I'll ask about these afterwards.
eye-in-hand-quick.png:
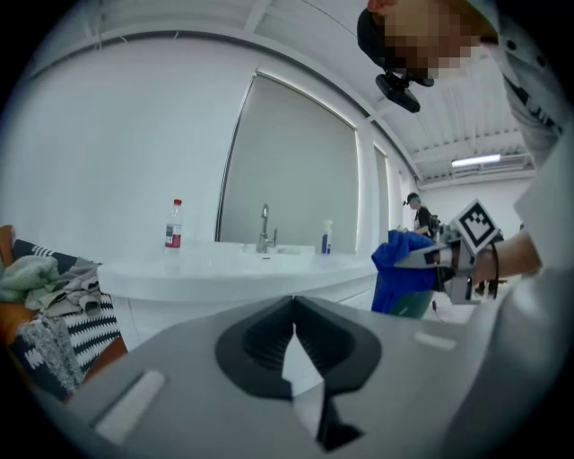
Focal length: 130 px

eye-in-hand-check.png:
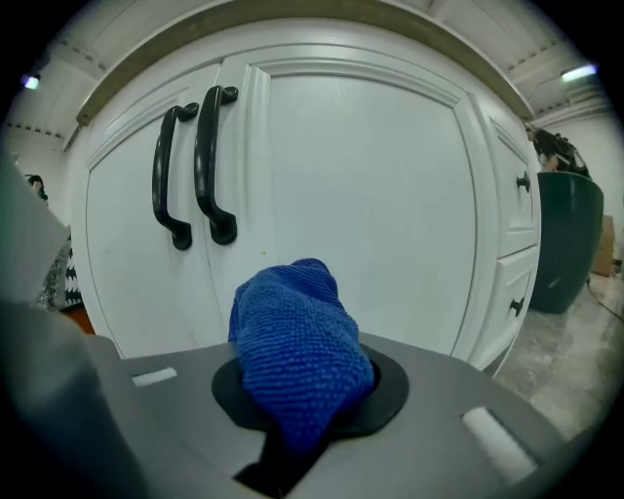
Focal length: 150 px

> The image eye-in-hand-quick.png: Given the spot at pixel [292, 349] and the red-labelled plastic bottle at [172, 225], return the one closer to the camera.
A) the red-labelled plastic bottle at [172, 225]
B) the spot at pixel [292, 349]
B
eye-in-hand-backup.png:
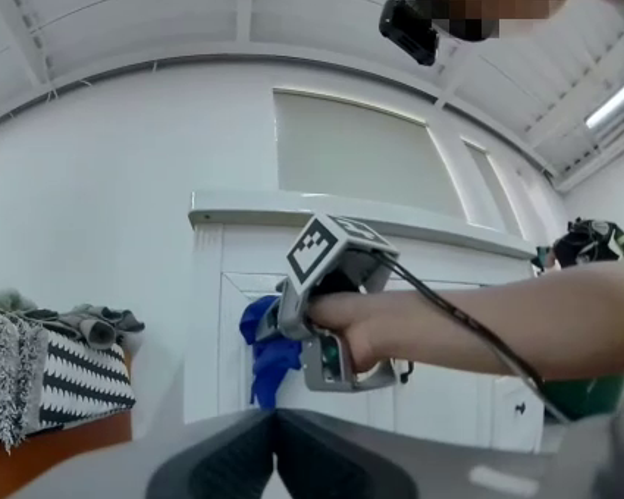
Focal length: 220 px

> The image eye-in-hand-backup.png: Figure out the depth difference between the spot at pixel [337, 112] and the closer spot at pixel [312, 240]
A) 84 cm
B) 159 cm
B
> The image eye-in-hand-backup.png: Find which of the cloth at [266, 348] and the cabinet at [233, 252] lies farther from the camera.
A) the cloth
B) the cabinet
B
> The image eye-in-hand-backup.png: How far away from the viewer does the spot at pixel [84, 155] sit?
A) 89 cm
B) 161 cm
A
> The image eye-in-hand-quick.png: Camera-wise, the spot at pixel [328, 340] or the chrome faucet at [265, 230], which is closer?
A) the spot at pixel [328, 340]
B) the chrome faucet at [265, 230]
A
